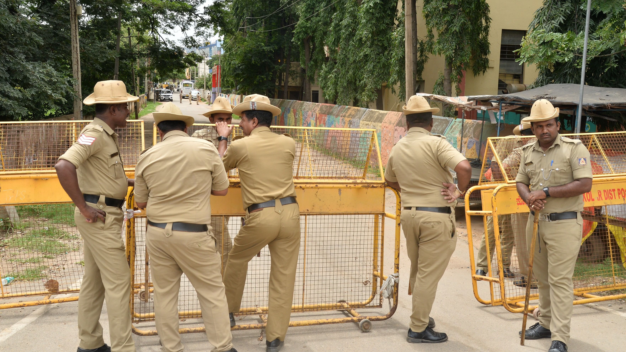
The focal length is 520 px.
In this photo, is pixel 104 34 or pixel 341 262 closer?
pixel 341 262

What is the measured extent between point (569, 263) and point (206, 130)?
141 inches

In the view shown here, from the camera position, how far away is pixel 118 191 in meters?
4.08

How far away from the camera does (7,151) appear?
18.7 ft

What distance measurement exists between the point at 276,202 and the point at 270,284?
0.72 metres

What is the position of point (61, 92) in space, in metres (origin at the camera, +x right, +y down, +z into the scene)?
(-7.05, -2.34, 14.44)

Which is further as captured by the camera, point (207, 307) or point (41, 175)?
point (41, 175)

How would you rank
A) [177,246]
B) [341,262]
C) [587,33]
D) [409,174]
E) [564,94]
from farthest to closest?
[564,94], [587,33], [341,262], [409,174], [177,246]

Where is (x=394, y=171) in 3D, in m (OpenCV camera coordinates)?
(0.75, -0.04, 4.74)

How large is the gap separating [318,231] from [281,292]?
12.8 feet

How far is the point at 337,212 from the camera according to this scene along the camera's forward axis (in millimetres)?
5088

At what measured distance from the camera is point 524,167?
16.0 ft

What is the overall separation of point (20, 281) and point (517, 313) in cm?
558

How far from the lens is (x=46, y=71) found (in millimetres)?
13699

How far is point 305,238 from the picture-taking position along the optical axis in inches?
213

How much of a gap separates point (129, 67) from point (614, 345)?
29.6 meters

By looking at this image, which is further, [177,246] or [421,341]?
[421,341]

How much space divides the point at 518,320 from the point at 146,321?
3.72m

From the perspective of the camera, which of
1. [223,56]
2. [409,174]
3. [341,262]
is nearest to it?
[409,174]

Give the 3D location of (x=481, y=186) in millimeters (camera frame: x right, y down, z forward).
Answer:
(1749, 112, 5409)

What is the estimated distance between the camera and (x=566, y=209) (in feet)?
15.0

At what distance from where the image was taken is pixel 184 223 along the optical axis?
381 centimetres

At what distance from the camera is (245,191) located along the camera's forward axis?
14.2 feet
